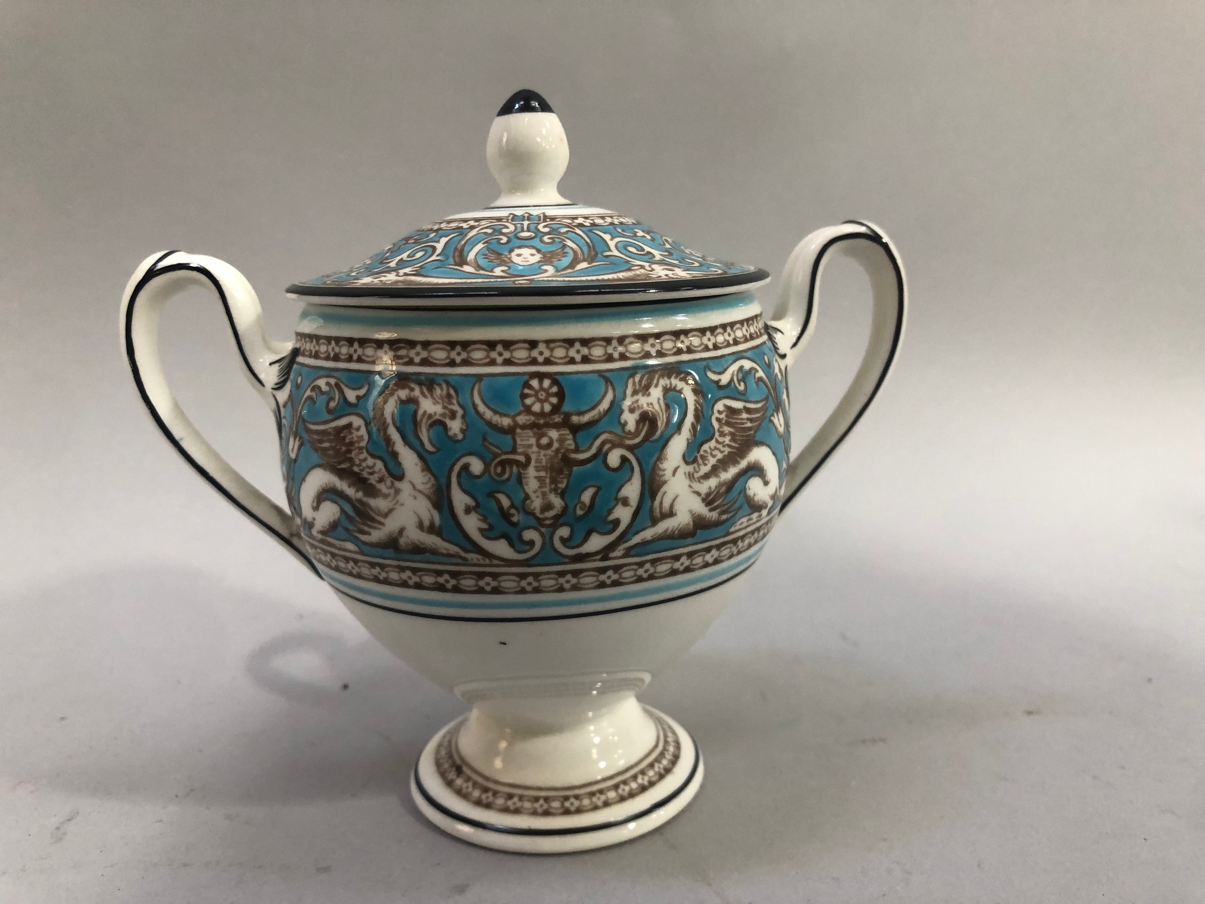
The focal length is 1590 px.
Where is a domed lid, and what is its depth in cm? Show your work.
Pixel: (529, 239)
Endpoints: (287, 290), (764, 271)
Apparent size = √((764 - 287)² + (290 - 271)²) = 477 px
Actual size ≈ 8.1 cm
Distance from the camera = focal length × actual size / apparent size = 1590 × 8.1 / 477 = 27.0 cm
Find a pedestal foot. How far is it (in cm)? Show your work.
Pixel: (557, 804)
Endpoints: (417, 804), (702, 782)
Apparent size = √((702 - 417)² + (804 - 782)²) = 286 px
Actual size ≈ 5.3 cm
Distance from the camera = focal length × actual size / apparent size = 1590 × 5.3 / 286 = 29.5 cm
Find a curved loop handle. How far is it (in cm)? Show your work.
Pixel: (252, 357)
Endpoints: (163, 253), (314, 572)
Apparent size = √((314 - 163)² + (572 - 253)²) = 353 px
Actual size ≈ 6.3 cm
Distance from the camera = focal length × actual size / apparent size = 1590 × 6.3 / 353 = 28.4 cm
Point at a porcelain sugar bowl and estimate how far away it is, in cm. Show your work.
Pixel: (531, 470)
Endpoints: (502, 109), (598, 844)
Apparent size = √((598 - 502)² + (844 - 109)²) = 741 px
Actual size ≈ 12.5 cm
Distance from the camera = focal length × actual size / apparent size = 1590 × 12.5 / 741 = 26.8 cm
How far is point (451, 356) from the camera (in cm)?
25.5
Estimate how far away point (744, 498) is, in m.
0.272
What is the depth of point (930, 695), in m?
0.336
